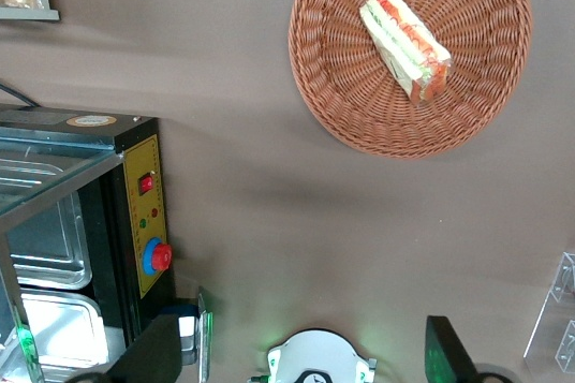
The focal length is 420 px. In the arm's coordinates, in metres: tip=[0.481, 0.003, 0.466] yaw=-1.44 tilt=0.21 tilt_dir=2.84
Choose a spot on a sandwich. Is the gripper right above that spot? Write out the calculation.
Sandwich: at (406, 42)
Where the gripper would land: (354, 115)
Gap right in the picture ≈ 0.060 m
Gap up in the picture ≈ 0.097 m
Picture right, in the arm's axes = (cos(yaw), sin(yaw)) = (cos(-1.44), sin(-1.44)) = (0.130, -0.991)
Picture up, in the arm's axes = (-sin(yaw), cos(yaw)) = (0.991, 0.130)
Move = gap right * picture right + gap up * picture up = 0.060 * (0.130, -0.991) + 0.097 * (0.991, 0.130) = (0.104, -0.047) m
Goal = tip + move = (0.481, 0.003) + (0.104, -0.047) = (0.585, -0.044) m
Length of the move = sqrt(0.104^2 + (-0.047)^2) = 0.114 m
Lined up (within 0.02 m)? 0.114 >= 0.02, so no
